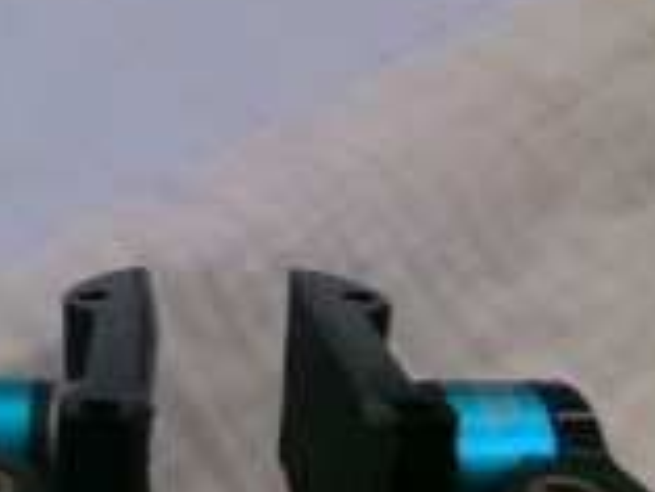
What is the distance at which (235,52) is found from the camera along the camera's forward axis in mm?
213

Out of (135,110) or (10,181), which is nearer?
(10,181)

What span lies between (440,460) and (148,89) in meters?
0.140

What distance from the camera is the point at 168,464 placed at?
0.116 meters

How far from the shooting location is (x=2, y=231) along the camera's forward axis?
0.163 m

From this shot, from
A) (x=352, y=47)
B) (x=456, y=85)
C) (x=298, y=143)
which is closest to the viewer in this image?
(x=298, y=143)

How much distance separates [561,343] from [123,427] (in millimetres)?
116

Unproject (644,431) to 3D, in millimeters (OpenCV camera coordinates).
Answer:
(52, 32, 166)

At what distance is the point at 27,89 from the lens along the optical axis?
0.187 meters

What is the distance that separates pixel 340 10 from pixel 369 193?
0.291 feet

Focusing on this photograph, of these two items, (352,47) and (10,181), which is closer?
(10,181)

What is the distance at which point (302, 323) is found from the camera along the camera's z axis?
0.097 metres

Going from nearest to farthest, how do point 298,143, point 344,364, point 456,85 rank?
point 344,364 < point 298,143 < point 456,85

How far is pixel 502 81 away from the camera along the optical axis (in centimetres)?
19.1

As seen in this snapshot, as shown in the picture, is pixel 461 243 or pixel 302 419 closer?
pixel 302 419

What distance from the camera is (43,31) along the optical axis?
20.1 cm

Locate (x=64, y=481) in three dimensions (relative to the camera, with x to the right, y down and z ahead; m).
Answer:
(-0.022, 0.020, 0.072)

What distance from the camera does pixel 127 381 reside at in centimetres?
7.6

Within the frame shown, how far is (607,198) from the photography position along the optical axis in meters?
0.193

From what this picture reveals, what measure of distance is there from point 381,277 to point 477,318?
0.070 feet

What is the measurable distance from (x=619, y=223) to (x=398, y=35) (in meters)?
0.073

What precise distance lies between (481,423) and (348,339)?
15 millimetres

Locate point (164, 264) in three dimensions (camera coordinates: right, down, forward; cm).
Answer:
(-2.4, 0.3, 13.3)
